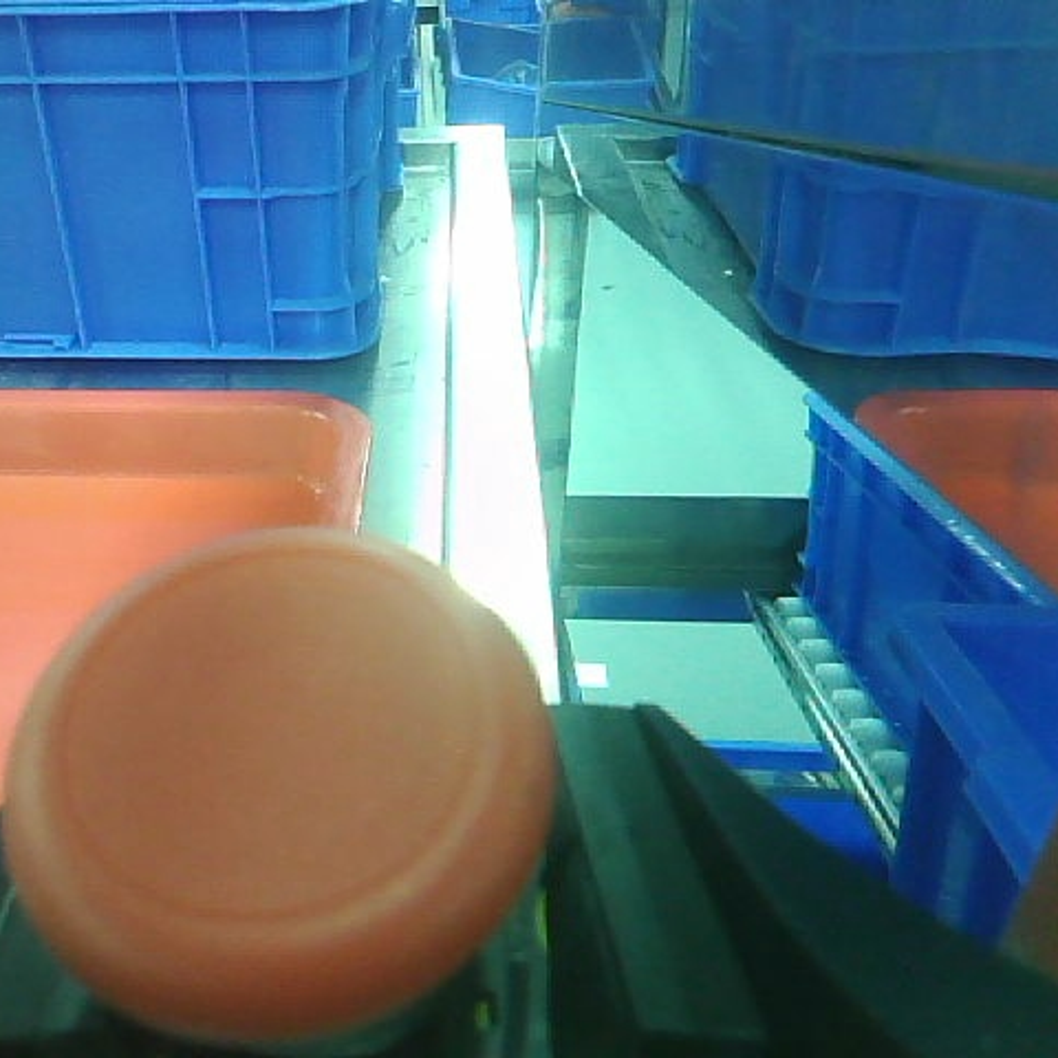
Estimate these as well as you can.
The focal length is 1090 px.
the red button at (283, 781) width estimate:
0.039 m
distance from camera to the red button at (283, 781):
0.074 m
